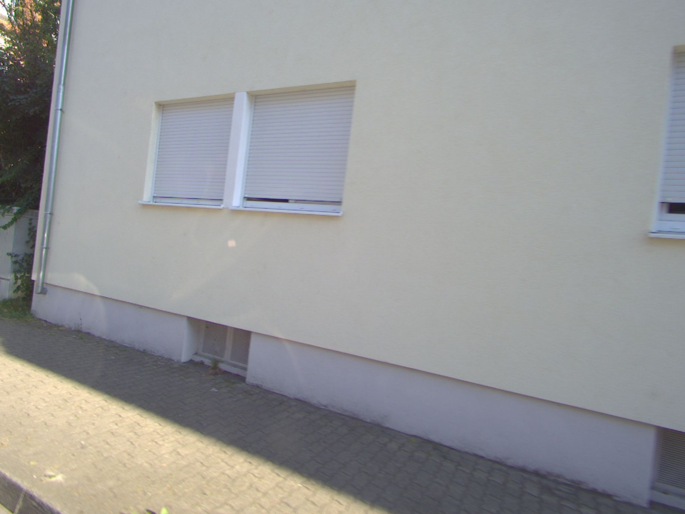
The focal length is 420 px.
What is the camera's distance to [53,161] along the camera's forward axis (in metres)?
6.11

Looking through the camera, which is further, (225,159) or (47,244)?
(47,244)

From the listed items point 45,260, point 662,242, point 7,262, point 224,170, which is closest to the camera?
point 662,242

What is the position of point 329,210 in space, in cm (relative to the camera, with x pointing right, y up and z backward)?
(-14, 46, -437)

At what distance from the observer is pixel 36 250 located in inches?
280

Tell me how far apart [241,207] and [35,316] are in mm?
4149

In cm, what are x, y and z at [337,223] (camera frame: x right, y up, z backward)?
(-6, 31, -418)

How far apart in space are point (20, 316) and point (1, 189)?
4.33m

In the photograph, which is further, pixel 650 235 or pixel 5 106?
pixel 5 106

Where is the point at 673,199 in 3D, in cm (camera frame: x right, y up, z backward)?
(237, 39, -318)

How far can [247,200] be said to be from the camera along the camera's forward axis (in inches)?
190

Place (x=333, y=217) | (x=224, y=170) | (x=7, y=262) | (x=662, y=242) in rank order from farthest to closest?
(x=7, y=262) > (x=224, y=170) > (x=333, y=217) > (x=662, y=242)

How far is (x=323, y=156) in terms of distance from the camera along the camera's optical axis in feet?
14.5

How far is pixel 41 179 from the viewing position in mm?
7658

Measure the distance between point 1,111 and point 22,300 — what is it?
3.86 metres

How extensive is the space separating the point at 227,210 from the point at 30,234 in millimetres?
4782

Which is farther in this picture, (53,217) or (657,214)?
(53,217)

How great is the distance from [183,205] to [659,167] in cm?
479

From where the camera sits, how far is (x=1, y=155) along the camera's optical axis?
824 centimetres

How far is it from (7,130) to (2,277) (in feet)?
9.53

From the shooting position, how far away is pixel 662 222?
3.18 meters

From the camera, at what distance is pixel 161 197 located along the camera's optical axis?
213 inches

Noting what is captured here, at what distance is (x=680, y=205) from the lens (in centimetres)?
315
